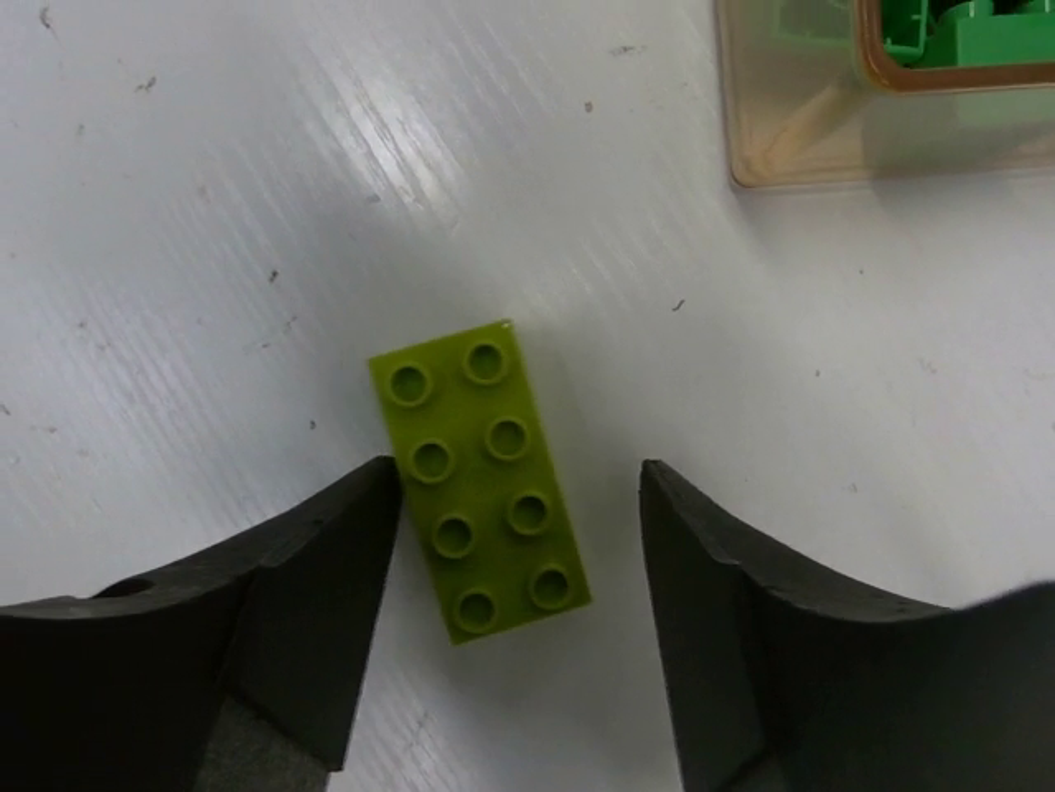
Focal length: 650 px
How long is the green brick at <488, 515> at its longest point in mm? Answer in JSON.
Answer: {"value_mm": 63}
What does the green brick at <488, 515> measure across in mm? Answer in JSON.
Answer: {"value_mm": 31}
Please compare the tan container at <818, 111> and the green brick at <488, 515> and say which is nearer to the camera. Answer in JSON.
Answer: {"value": "tan container"}
